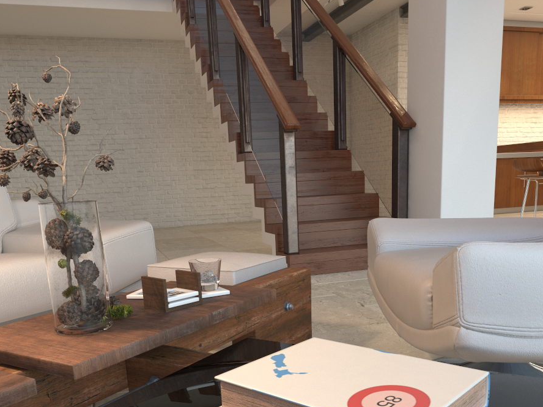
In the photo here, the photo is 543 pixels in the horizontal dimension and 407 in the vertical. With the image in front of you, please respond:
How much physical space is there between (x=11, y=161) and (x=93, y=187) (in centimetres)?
758

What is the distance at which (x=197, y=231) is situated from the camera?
310 inches

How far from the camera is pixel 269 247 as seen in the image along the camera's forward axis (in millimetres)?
5614

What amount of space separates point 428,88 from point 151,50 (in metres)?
5.97

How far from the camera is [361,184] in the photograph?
15.6 ft

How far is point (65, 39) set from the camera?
845 cm

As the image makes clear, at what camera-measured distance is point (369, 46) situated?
926 centimetres

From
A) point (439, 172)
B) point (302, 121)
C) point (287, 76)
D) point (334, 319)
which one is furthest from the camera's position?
point (287, 76)

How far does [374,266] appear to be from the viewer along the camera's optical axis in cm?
191

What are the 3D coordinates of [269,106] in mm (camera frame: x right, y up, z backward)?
(-16, 699, -4165)

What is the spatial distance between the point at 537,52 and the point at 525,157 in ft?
5.20

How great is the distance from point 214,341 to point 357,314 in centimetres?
132

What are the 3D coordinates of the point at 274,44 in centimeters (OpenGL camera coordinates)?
(4, 178, -659)

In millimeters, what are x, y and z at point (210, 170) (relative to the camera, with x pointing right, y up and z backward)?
(-1025, 534, -9170)

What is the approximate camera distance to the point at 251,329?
5.45 ft

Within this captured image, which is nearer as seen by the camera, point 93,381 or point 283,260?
point 93,381

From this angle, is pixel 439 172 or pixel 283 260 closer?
pixel 283 260

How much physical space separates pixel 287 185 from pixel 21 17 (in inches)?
213

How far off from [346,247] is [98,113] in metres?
5.79

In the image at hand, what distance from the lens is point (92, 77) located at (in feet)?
28.1

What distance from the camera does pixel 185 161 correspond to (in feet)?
29.7

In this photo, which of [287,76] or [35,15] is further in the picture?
[35,15]

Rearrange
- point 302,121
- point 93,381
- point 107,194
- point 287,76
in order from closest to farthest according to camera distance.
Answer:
point 93,381
point 302,121
point 287,76
point 107,194
